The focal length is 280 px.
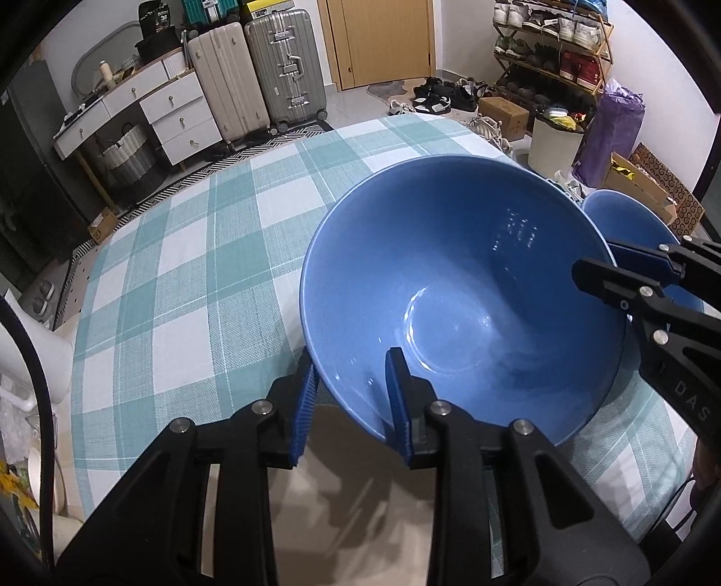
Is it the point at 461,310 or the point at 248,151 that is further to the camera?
the point at 248,151

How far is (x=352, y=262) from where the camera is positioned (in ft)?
0.525

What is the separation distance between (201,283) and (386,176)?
26.0 centimetres

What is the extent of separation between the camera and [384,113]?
1.658m

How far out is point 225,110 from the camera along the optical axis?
1.376 meters

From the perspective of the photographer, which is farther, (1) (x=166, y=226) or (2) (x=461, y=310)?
(1) (x=166, y=226)

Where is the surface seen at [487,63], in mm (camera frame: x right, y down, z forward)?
(1122, -1804, 1546)

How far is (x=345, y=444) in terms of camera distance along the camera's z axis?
0.189 m

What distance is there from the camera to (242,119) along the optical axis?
58.15 inches

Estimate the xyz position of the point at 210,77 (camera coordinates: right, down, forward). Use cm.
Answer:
(-84.9, -122.1, 115.0)

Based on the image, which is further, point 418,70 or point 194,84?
point 418,70

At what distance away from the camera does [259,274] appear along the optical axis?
301 millimetres

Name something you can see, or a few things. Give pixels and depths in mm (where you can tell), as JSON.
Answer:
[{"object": "large blue bowl", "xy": [450, 280], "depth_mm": 193}, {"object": "smaller blue bowl", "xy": [631, 221]}, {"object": "checked tablecloth", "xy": [203, 271], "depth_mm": 316}]

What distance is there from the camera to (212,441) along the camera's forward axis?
0.062 metres

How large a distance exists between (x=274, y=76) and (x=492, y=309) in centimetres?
182.4

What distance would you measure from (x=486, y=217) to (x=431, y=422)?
6.23 inches

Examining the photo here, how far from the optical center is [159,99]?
107.8 centimetres

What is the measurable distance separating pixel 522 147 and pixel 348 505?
1812mm
